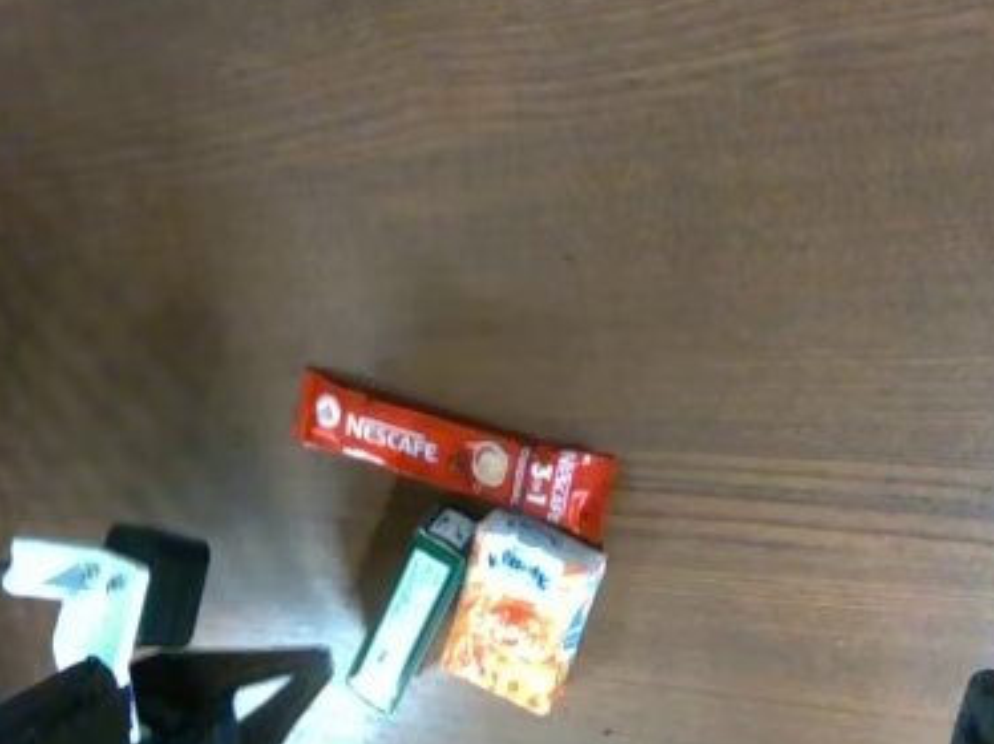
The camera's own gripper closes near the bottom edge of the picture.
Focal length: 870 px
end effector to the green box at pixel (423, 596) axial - 22.5cm
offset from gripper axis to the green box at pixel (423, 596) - 5.0cm left; 15.8cm down
